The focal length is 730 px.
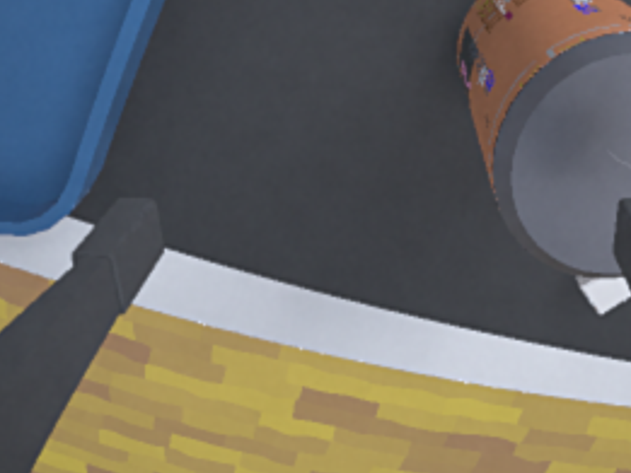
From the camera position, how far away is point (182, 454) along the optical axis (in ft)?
4.243

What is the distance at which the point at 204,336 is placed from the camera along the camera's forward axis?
1.152 metres

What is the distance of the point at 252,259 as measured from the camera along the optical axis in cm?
32.7

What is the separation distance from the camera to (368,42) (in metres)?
0.274

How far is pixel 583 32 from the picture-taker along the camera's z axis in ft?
0.517
